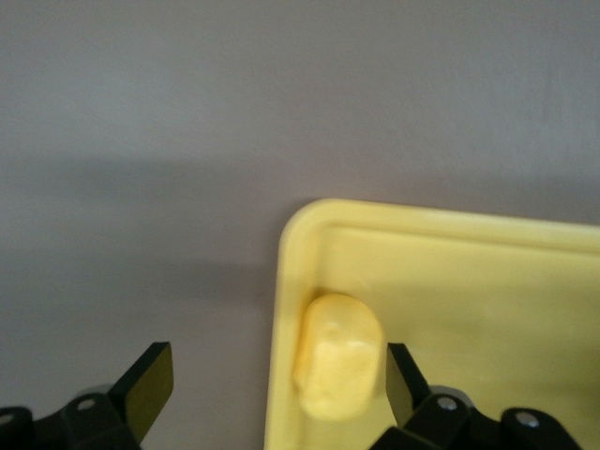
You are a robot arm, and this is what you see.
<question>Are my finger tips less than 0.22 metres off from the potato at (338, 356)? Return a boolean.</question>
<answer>True</answer>
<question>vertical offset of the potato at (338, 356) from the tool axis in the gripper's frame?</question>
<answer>Down by 0.032 metres</answer>
